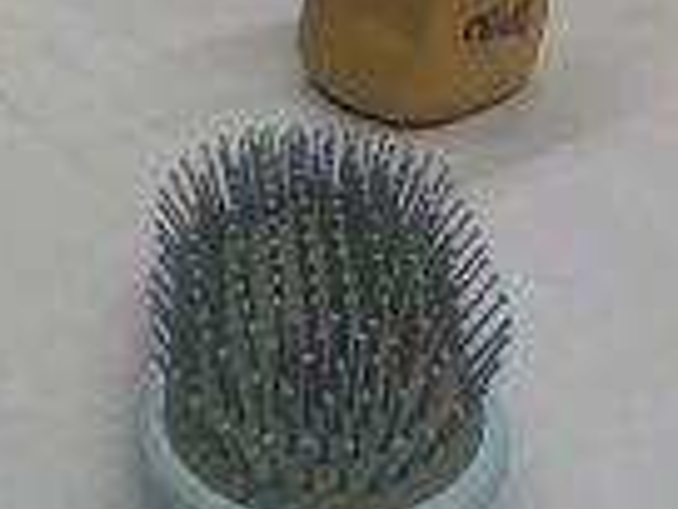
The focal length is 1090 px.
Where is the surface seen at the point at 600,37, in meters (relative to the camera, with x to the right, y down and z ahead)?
(0.101, -0.084, 0.413)

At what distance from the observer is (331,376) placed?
0.197 metres

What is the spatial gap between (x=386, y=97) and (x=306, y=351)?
6.08 inches

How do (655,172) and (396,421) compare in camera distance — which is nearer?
(396,421)

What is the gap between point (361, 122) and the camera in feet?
1.133

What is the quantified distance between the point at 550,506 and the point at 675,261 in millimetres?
100

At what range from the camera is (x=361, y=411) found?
0.634ft

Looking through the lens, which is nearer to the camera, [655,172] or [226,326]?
[226,326]

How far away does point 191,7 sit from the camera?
1.370ft

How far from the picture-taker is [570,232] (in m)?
0.298

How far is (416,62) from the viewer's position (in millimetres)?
328

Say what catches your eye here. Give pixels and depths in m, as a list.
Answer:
- light-blue hairbrush (331, 391): 0.195 m

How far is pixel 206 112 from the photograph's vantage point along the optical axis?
344 millimetres

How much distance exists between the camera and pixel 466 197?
0.310 meters

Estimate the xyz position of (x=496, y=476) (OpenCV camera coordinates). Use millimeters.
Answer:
(29, 40, 200)

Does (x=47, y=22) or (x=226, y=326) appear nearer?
(x=226, y=326)

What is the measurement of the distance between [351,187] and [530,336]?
0.056 metres

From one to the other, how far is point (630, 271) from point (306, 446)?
0.421ft
